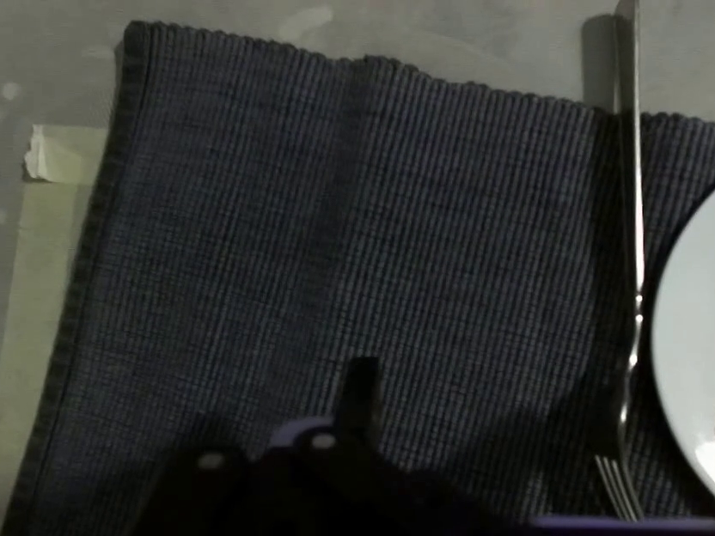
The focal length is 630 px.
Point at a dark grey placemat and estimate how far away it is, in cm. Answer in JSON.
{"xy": [353, 207], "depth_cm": 22.6}
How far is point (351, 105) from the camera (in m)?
0.23
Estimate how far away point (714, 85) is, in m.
0.22
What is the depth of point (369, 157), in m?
0.23
